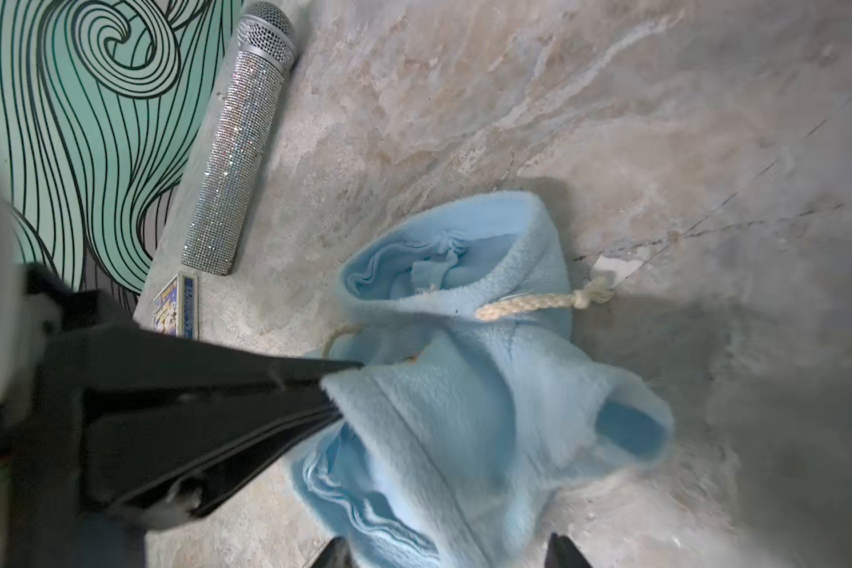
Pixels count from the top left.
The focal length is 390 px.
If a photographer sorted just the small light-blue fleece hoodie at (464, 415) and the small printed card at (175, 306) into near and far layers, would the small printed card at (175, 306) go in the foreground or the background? the background
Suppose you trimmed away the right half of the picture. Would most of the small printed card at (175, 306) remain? yes
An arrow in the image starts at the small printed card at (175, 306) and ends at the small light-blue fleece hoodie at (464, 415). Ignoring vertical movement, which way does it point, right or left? right
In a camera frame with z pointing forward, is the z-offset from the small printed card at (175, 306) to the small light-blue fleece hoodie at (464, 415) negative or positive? negative
